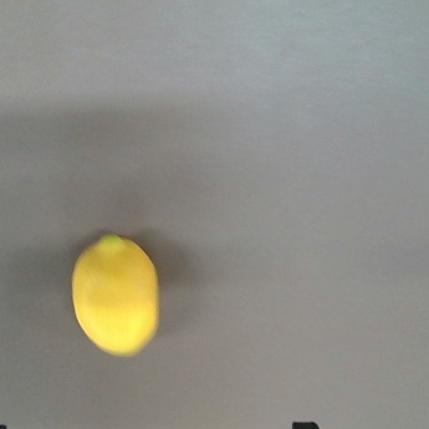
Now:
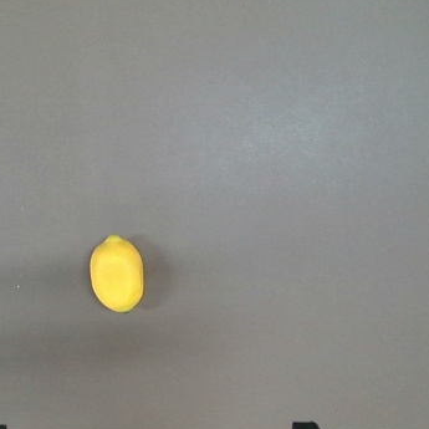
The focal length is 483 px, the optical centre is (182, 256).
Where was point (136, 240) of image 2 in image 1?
[144, 243]
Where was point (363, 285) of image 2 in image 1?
out of view
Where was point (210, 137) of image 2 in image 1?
[281, 78]
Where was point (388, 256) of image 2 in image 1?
out of view
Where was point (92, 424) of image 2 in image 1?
out of view
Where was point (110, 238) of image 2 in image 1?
[104, 241]
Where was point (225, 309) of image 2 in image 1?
[277, 348]
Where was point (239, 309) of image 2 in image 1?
[297, 349]
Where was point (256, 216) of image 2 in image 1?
[343, 216]
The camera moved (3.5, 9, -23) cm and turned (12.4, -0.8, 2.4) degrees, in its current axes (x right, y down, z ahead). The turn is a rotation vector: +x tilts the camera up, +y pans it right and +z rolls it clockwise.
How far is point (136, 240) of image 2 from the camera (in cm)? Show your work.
Match in image 1: (144, 243)
Lens distortion: small
Corrected for the turn = (144, 243) rotated by (-12.4, 0.8, -2.4) degrees = (152, 350)
Disparity in y = 350 - 240 = 110 px
Pixels from centre = 350 - 256 = 94 px
Depth = (focal length × move down - pixels from centre × move ahead) / disparity = (483 × 9 - 94 × (-23)) / 110 = (4347 - (-2162)) / 110 = 6509 / 110 = 59.2 cm
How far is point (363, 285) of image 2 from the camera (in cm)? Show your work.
Match in image 1: out of view, so can't triangulate
Depth by eye ≈ 58.9 cm
